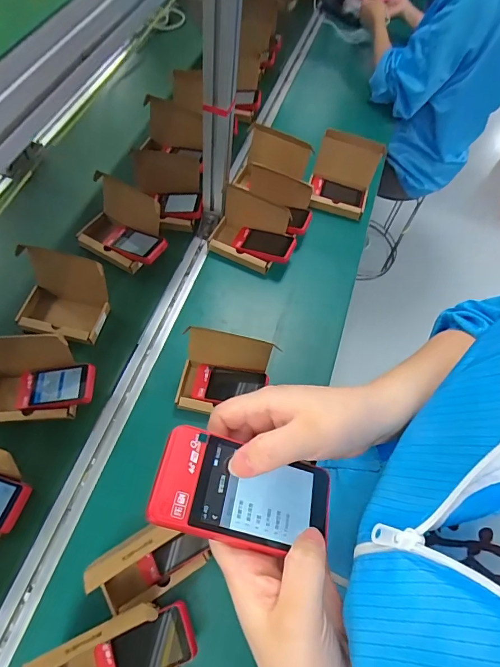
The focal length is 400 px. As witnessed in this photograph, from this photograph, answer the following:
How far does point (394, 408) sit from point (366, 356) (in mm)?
2410

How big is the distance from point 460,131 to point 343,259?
0.689 meters

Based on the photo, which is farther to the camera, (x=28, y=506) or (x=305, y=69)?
(x=305, y=69)

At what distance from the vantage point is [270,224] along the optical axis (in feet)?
2.860

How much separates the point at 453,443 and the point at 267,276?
618mm

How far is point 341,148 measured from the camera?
0.937 m

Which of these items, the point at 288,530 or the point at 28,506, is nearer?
the point at 288,530

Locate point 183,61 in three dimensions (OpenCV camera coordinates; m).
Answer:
(-0.199, -0.815, 1.207)

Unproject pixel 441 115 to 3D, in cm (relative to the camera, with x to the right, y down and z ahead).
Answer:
(52.3, -59.4, 109.5)

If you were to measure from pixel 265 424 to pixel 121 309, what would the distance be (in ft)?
1.919

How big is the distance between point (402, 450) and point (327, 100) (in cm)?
149.6

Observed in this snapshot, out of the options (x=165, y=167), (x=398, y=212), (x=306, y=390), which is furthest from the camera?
(x=398, y=212)

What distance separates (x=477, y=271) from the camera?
92.65 inches

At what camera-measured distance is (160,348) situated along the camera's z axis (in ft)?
2.492

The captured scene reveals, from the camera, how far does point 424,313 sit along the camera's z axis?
249.6 cm

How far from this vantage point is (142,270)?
84.6cm

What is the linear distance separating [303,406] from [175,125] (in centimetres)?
110.3

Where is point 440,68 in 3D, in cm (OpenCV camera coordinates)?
(47.1, -65.4, 99.3)

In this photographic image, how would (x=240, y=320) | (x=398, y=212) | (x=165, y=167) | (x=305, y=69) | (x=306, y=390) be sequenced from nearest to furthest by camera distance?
1. (x=306, y=390)
2. (x=240, y=320)
3. (x=165, y=167)
4. (x=305, y=69)
5. (x=398, y=212)

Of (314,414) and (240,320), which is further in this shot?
(240,320)

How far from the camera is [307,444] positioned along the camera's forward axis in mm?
259

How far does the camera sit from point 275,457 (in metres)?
0.253

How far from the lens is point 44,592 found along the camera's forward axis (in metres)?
0.551
